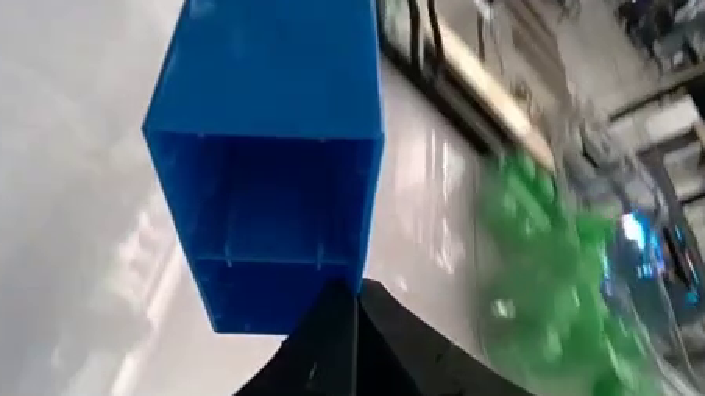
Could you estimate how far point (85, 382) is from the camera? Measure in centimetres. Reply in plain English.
In camera coordinates, point (85, 382) has a depth of 17.1 centimetres.
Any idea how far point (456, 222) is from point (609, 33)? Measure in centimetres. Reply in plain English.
Point (609, 33) lies at a distance from point (456, 222) of about 516.9 centimetres.
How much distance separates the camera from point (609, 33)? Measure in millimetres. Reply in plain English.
The distance from the camera to point (609, 33) is 4876 millimetres.
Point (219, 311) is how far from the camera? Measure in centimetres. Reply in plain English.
The camera is separated from point (219, 311) by 11.5 centimetres.
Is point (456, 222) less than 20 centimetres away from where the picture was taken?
No.
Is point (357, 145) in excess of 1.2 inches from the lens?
Yes.
